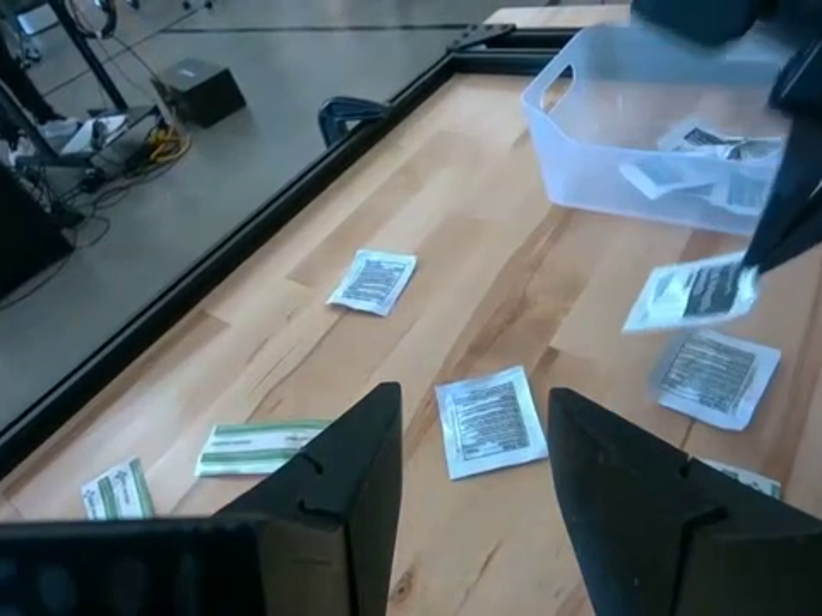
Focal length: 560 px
<question>How far left or right should I steer the arm to line up with the thin white packet at x=381, y=271? Report lengths in cm. Roughly is fine. Reply in plain English.</question>
<answer>That's 5 cm to the left.</answer>
<question>For the green strip at x=103, y=481, what's the left/right correction for the gripper? Report lengths in cm. Roughly is fine. Reply in plain English.</question>
<answer>Something like 21 cm to the left.</answer>
<question>how far do I still have to push forward to be even with the thin white packet at x=381, y=271
Report lengths in cm. Roughly is fine. Reply in plain English.</question>
<answer>Approximately 30 cm.</answer>
